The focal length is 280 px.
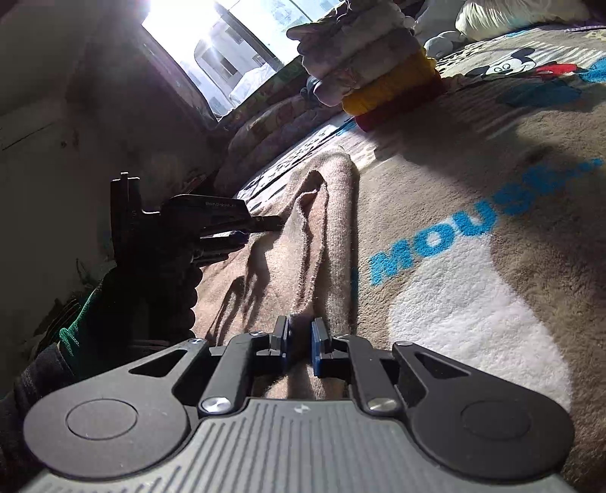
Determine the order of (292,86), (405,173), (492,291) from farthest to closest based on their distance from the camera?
(292,86) → (405,173) → (492,291)

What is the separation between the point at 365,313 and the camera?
6.57 inches

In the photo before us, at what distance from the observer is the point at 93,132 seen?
6.057 feet

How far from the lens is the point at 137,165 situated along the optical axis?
2132mm

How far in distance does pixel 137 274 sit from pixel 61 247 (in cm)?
190.0

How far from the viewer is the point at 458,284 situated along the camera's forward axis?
0.131 m

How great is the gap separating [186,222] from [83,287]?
152.5 centimetres

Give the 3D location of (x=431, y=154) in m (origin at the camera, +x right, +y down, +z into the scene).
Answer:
(0.137, -0.105, 0.256)

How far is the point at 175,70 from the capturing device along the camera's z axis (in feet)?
5.048

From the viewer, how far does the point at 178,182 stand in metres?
2.160

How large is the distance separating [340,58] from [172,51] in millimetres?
1934

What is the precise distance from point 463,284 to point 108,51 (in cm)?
271.9

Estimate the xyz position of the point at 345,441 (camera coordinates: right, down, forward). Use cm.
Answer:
(0.9, 3.7, 4.7)

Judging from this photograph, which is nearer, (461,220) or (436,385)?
(436,385)

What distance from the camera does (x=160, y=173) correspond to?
213.5cm

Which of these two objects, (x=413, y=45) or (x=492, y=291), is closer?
(x=492, y=291)

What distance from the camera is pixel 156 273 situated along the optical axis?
216 millimetres

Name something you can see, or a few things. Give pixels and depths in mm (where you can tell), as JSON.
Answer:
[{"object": "window", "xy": [235, 46]}, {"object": "green cuff", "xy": [70, 341], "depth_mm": 172}]
